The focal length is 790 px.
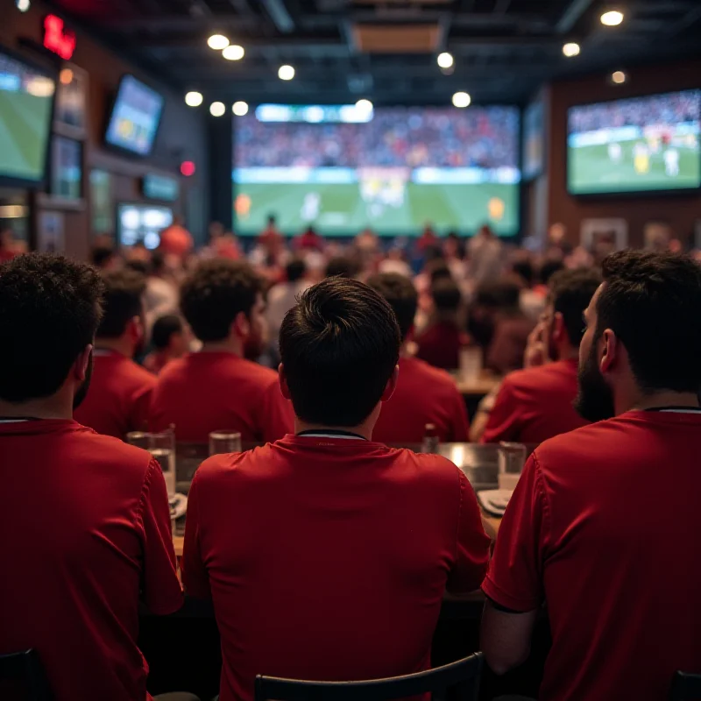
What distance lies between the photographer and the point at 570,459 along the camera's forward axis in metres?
1.32

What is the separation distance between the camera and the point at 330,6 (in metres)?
8.80

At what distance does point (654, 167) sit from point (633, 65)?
1505mm

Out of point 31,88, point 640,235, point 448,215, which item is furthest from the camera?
point 448,215

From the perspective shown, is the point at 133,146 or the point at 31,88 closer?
the point at 31,88

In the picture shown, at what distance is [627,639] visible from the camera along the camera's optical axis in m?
1.25

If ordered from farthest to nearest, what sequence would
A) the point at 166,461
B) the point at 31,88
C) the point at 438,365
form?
the point at 31,88 > the point at 438,365 > the point at 166,461

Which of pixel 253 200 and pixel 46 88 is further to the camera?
pixel 253 200

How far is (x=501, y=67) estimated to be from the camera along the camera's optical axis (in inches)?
472

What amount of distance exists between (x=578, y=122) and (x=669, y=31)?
2.66 meters

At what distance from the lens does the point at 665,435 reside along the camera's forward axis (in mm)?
1309

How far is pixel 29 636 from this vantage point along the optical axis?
1263 millimetres

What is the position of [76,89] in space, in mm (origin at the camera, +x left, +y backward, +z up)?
(2940, -8438, 2799)

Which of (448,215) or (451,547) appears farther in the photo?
(448,215)

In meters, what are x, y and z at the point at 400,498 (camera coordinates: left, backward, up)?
(-0.08, -1.27, -0.24)

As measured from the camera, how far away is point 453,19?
9156 millimetres

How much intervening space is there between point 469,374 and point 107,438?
3.12 meters

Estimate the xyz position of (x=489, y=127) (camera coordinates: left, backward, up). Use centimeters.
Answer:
(-274, -1552, 441)

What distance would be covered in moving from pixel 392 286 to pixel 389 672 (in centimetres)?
178

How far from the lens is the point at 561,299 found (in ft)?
8.71

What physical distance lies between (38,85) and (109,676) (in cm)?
592

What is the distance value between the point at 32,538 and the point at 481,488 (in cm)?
120

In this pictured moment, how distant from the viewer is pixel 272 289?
6.44 meters
